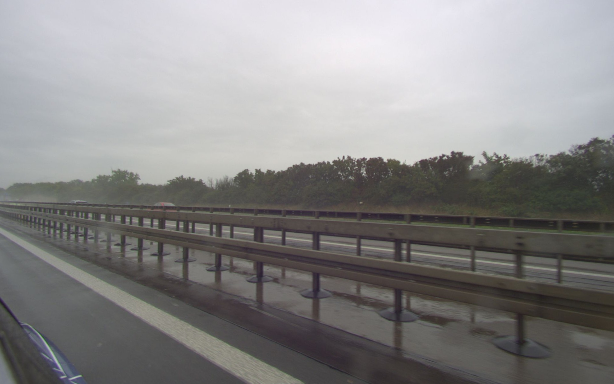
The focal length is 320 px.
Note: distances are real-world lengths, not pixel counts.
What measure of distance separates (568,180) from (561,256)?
2627cm

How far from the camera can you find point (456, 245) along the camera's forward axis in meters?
3.36

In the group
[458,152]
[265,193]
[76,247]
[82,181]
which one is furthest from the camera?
[265,193]

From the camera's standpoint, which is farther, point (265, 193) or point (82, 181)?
point (265, 193)

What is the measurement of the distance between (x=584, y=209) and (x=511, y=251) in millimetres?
24787

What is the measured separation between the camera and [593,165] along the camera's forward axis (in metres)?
21.9

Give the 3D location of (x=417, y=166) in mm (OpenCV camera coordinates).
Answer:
(10701, -2232, 29591)

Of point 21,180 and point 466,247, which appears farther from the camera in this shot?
point 21,180

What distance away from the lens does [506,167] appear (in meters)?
26.8

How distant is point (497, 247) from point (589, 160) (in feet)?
85.1

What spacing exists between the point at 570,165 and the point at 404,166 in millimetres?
12577

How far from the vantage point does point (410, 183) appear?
29412 millimetres

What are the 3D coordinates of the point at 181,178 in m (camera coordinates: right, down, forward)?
(-22.89, -2.22, 60.42)

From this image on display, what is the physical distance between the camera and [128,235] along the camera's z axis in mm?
8933

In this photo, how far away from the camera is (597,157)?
72.1 feet

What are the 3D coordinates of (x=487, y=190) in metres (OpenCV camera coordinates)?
(14.74, -0.02, 25.40)

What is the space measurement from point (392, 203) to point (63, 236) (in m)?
25.6

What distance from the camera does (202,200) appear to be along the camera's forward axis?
5198 cm

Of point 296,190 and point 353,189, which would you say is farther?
point 296,190

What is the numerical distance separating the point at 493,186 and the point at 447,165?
4.06 metres

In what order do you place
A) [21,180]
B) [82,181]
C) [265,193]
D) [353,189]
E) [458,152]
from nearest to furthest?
[82,181]
[21,180]
[458,152]
[353,189]
[265,193]

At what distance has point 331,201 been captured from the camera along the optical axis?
35.0m

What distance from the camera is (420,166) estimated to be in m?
30.4
